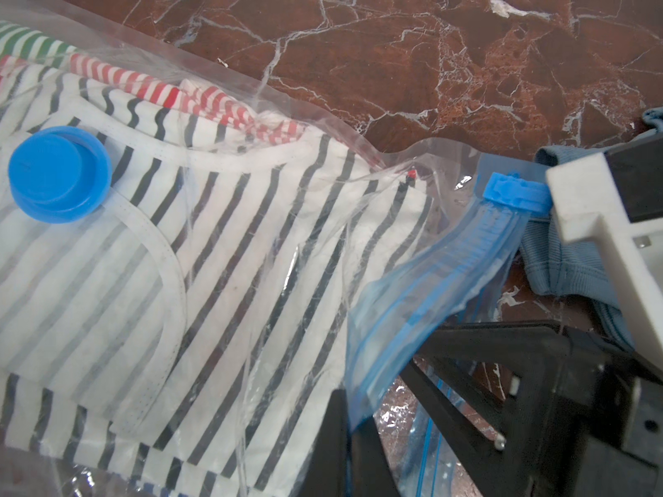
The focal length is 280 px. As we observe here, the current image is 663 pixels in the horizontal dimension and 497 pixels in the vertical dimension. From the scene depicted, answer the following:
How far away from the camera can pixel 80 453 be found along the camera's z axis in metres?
0.162

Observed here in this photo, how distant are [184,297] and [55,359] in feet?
0.243

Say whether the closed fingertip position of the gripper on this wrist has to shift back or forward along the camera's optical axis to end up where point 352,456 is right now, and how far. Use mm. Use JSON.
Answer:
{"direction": "back", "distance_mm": 28}

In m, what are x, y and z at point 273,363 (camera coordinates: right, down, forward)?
(-0.034, 0.064, 0.170)

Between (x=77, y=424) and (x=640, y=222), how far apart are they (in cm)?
28.3

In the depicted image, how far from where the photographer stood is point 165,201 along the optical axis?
0.182 m

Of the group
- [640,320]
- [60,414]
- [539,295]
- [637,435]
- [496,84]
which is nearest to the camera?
[637,435]

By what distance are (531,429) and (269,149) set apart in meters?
0.197

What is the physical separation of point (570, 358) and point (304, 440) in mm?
138

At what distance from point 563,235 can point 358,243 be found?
10.5cm

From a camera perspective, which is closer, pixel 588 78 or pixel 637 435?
pixel 637 435

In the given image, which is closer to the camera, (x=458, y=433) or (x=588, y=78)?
(x=458, y=433)

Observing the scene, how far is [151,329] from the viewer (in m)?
0.171

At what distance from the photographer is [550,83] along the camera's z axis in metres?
0.251

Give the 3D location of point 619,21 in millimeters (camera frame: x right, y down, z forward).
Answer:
(307, -227, 276)

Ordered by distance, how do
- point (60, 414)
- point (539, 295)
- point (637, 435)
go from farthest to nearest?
point (539, 295), point (60, 414), point (637, 435)

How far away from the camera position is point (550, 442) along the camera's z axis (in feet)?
0.301

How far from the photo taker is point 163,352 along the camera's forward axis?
0.554ft

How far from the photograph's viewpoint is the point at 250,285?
177 millimetres

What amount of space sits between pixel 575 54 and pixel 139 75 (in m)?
0.394

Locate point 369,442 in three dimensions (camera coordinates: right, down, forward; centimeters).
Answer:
(1.0, 4.6, 7.0)

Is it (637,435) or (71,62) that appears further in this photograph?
(71,62)

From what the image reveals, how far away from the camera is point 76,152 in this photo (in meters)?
0.167

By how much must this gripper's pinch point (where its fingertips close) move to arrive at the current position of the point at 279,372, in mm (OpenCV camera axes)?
(-36, 20, 73)

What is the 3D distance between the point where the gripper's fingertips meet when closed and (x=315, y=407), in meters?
0.079

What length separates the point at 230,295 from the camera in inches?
6.90

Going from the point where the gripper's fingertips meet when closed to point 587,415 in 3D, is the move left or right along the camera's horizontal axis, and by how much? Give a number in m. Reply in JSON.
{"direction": "right", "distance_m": 0.080}
